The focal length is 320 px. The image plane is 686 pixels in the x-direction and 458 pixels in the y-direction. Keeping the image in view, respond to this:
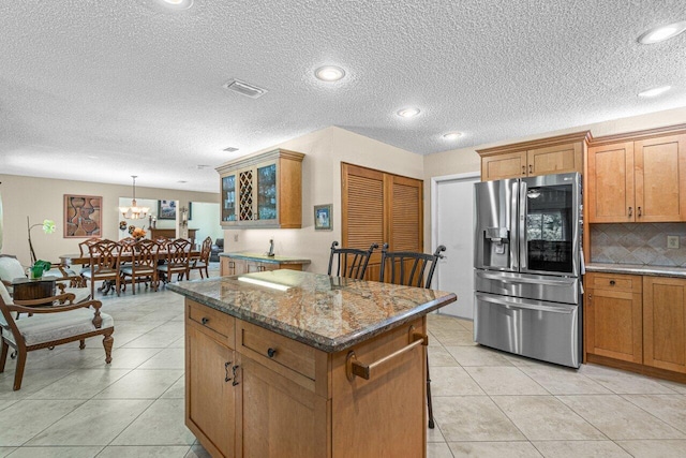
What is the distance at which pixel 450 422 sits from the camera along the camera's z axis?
6.75 feet

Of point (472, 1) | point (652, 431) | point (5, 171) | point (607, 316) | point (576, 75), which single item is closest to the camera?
point (472, 1)

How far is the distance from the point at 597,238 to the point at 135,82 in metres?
4.60

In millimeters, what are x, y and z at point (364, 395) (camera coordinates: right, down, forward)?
(77, 584, 1115)

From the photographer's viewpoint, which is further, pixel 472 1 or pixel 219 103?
pixel 219 103

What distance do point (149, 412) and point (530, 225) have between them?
11.3 feet

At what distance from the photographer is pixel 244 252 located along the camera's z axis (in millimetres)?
5012

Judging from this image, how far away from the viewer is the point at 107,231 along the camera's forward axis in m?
8.23

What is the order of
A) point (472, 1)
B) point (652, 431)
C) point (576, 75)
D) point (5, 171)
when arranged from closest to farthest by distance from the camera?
point (472, 1), point (652, 431), point (576, 75), point (5, 171)

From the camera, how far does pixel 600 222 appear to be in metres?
3.11

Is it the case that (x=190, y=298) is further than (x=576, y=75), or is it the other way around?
(x=576, y=75)

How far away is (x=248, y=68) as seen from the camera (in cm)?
232

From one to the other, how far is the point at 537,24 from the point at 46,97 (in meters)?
3.88

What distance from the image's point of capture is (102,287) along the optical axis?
21.0 ft

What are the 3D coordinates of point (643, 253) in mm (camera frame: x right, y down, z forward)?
(2962, 243, 3125)

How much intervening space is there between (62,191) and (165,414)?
316 inches

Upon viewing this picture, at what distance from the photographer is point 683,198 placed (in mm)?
2711

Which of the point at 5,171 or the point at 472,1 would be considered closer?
the point at 472,1

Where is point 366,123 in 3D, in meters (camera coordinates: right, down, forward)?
(0.25, -1.16, 3.51)

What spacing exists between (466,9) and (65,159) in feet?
21.2

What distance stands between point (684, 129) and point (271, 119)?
375cm

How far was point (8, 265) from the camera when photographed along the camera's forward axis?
12.1ft

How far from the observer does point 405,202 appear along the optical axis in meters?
4.59
